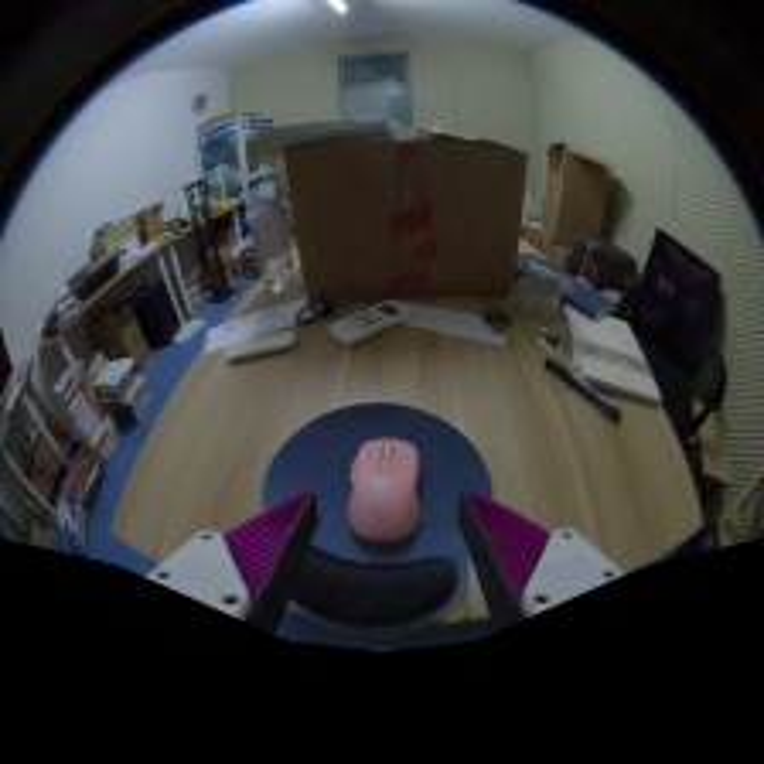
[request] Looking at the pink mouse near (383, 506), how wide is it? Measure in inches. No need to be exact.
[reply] 2
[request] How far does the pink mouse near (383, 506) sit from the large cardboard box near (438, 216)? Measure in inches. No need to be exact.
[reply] 18
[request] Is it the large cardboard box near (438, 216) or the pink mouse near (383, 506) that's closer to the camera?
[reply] pink mouse
